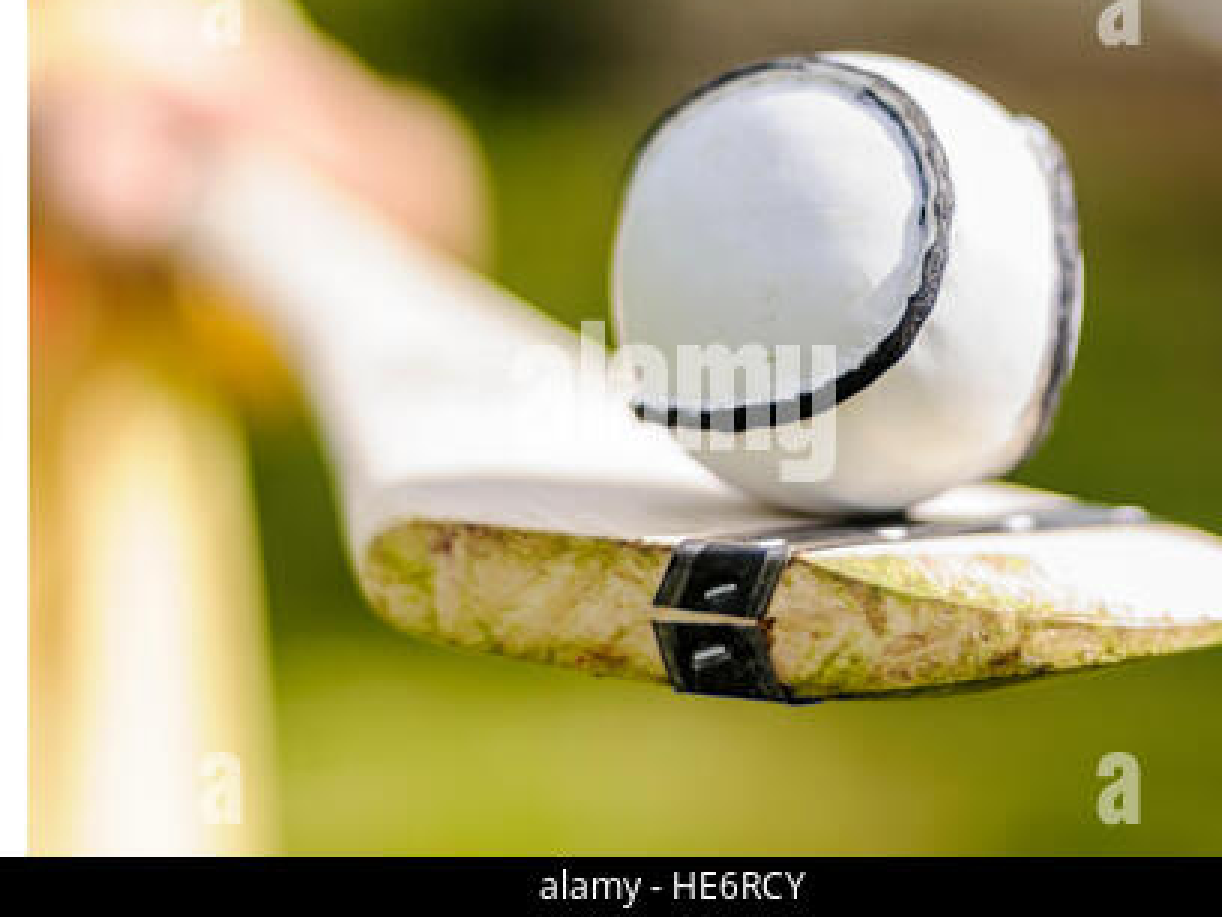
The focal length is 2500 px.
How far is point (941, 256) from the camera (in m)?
0.36
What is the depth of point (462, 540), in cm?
38.3
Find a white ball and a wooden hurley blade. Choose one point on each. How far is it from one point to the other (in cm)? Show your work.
White ball: at (849, 277), depth ≈ 35.8 cm
Wooden hurley blade: at (840, 603), depth ≈ 34.9 cm
Difference in the image plane ≈ 4.6 cm
Depth difference = 35.8 - 34.9 = 0.9 cm
Total distance = sqrt(difference in the image plane^2 + depth difference^2) = sqrt(4.6^2 + 0.9^2) = 4.7 cm
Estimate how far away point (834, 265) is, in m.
0.36
